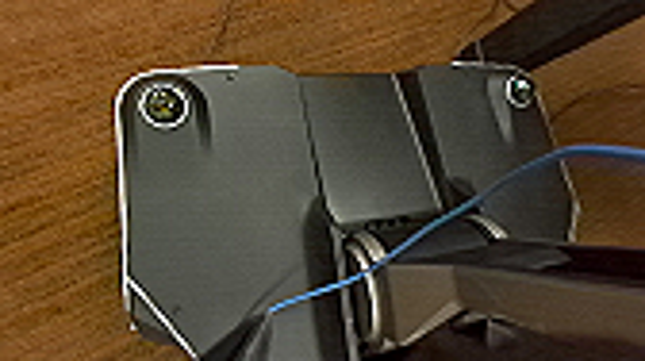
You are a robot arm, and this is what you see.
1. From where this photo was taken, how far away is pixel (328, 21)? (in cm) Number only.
80.4
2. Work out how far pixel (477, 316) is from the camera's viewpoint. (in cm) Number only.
28.5
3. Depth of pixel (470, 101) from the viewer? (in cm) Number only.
55.5
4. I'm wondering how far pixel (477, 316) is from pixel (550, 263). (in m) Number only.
0.075
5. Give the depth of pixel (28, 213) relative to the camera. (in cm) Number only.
60.8
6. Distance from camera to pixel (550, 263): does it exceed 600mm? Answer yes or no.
No.
